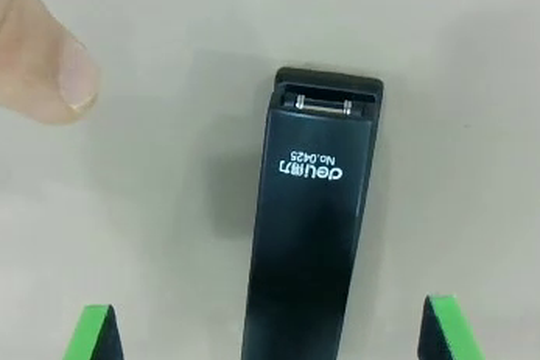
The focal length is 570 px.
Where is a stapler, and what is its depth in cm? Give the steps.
Location: (308, 267)
Endpoints: (251, 258), (352, 272)
Size in pixels = sqrt((352 - 251)**2 + (272 - 258)**2) = 102 px
Physical size ~ 2.7 cm
Depth = focal length * physical size / size in pixels = 570 * 2.7 / 102 = 15.1 cm
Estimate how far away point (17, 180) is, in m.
0.21
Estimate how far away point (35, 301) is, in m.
0.24
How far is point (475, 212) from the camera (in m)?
0.18
